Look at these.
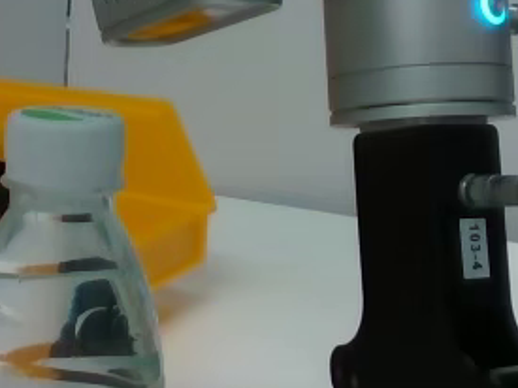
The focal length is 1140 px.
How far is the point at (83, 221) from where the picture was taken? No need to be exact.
29cm

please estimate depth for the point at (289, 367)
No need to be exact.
61cm

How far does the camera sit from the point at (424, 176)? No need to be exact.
36cm

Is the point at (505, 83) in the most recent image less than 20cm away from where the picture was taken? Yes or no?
no

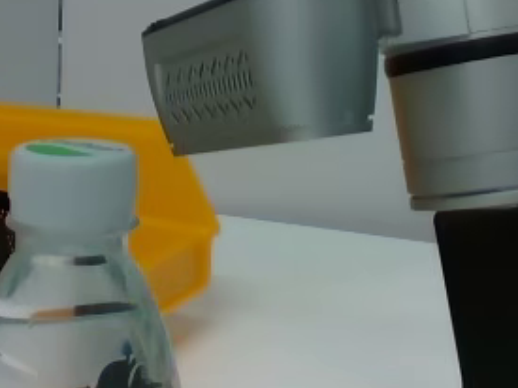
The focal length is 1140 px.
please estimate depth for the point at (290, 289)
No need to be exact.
76cm

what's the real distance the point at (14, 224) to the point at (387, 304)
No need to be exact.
49cm

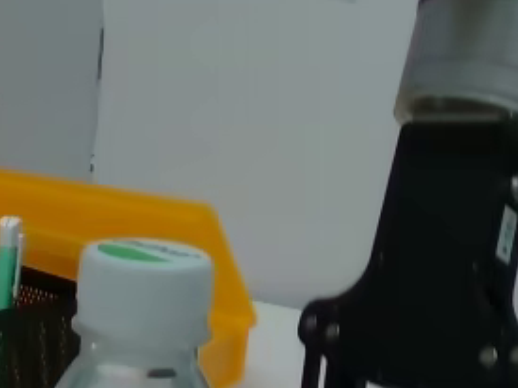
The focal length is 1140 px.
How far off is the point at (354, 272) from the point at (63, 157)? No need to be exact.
25cm

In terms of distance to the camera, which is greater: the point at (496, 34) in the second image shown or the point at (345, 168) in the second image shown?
the point at (345, 168) in the second image shown

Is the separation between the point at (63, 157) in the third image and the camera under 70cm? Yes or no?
no

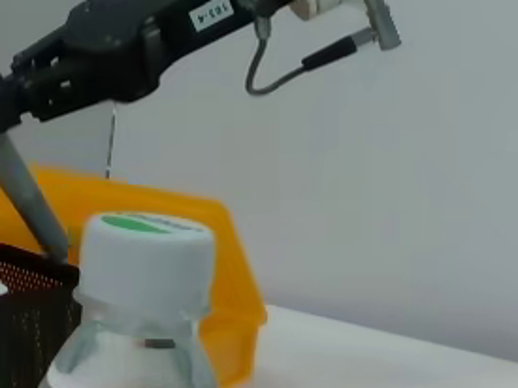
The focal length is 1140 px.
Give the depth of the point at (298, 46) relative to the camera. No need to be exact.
93cm

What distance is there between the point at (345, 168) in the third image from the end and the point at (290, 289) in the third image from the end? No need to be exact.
20cm

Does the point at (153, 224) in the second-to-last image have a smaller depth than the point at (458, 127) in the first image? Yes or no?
no

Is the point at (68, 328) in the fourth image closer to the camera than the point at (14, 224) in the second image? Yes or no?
no

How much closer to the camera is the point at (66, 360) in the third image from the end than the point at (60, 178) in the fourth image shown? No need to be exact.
43cm

